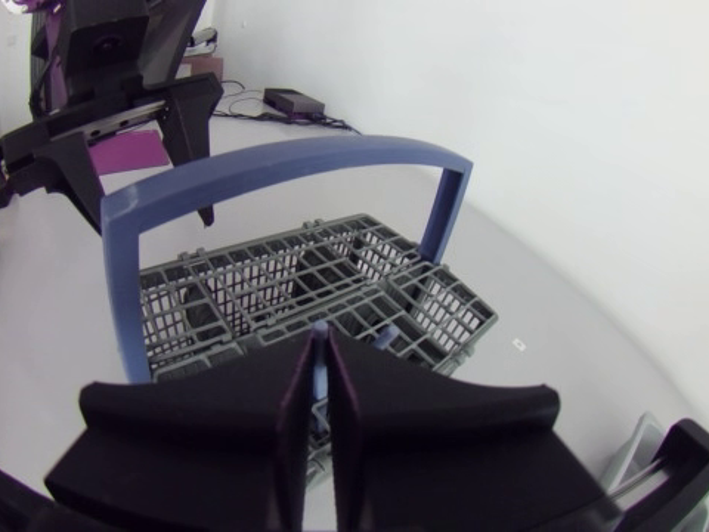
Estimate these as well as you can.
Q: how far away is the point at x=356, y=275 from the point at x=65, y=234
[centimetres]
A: 40.9
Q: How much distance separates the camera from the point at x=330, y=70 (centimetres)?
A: 99.1
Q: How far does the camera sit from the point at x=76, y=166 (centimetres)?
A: 11.5
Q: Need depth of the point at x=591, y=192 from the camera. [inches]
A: 19.3
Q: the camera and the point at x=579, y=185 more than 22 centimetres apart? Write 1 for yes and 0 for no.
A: 1
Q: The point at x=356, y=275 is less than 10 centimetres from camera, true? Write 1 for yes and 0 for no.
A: 0
